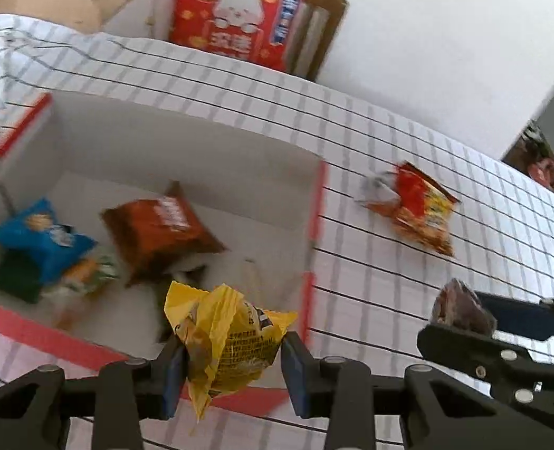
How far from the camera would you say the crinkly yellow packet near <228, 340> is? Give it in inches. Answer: 4.8 inches
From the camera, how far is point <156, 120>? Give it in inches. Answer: 13.5 inches
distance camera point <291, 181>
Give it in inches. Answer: 14.7 inches
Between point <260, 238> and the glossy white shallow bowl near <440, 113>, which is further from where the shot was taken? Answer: I can't spot any glossy white shallow bowl.
